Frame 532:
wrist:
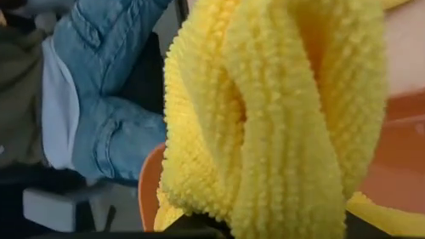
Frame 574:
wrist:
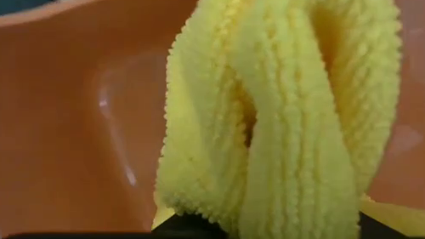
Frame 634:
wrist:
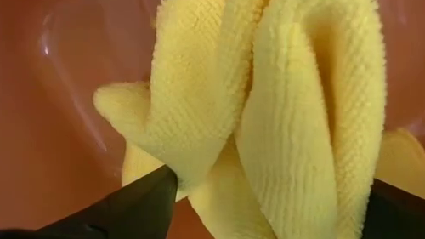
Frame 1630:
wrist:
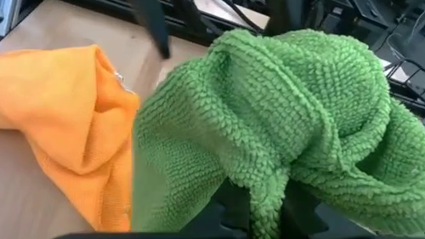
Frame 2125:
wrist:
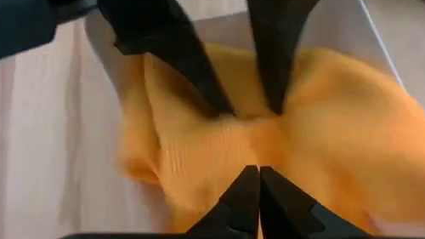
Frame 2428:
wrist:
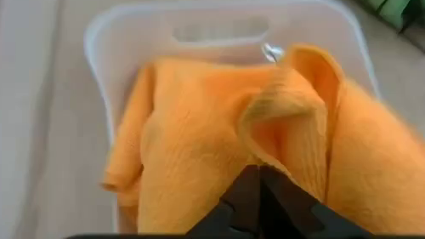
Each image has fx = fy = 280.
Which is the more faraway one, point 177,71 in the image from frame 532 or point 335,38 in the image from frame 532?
point 177,71 in the image from frame 532
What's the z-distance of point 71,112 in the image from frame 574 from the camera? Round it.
16 cm
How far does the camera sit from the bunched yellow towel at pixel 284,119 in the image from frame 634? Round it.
7 cm
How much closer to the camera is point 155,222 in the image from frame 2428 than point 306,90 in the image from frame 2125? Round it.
6 cm
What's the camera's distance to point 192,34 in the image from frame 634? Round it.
9 cm
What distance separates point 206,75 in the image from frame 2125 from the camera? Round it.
13 cm
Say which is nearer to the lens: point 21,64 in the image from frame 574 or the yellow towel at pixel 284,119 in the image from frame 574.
the yellow towel at pixel 284,119 in the image from frame 574
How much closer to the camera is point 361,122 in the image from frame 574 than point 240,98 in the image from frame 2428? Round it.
5 cm
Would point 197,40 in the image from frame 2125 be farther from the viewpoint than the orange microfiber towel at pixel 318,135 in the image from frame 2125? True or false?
false
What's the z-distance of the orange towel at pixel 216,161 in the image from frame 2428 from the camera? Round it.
10 cm
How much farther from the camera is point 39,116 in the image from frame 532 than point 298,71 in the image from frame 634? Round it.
69 cm
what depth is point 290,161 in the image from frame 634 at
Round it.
7 cm
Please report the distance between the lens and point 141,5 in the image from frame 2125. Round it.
10 cm
